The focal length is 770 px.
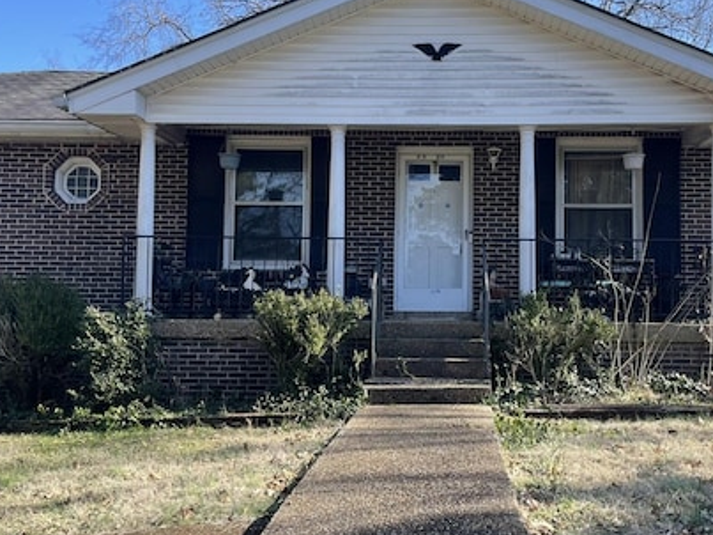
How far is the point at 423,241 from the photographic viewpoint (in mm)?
10243

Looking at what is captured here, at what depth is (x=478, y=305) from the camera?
32.6ft

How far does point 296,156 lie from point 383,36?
2176 mm

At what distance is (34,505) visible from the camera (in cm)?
527

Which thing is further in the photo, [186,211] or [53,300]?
[186,211]

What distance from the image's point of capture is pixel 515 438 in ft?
20.6

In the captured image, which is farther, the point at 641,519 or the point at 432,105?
the point at 432,105

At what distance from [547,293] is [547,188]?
1842 mm

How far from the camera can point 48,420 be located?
8.12 m

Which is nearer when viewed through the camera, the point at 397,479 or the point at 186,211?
the point at 397,479

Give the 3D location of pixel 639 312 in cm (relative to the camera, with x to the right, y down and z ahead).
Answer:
(352, 56, 931)

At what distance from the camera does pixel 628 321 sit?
864cm

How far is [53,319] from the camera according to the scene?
8254 millimetres

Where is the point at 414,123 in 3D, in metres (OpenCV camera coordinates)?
(0.70, -1.71, 9.02)

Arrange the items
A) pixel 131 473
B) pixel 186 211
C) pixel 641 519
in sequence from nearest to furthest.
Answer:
1. pixel 641 519
2. pixel 131 473
3. pixel 186 211

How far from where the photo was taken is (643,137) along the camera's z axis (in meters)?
9.91

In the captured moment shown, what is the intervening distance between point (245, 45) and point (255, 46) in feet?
0.72

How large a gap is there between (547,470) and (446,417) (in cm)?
164

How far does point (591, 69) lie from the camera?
891 centimetres

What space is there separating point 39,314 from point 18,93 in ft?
16.7

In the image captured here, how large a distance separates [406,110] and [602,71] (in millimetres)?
2392

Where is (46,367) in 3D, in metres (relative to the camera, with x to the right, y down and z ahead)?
(-3.27, 1.06, 8.55)

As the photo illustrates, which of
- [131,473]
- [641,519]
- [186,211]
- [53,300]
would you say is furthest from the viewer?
[186,211]
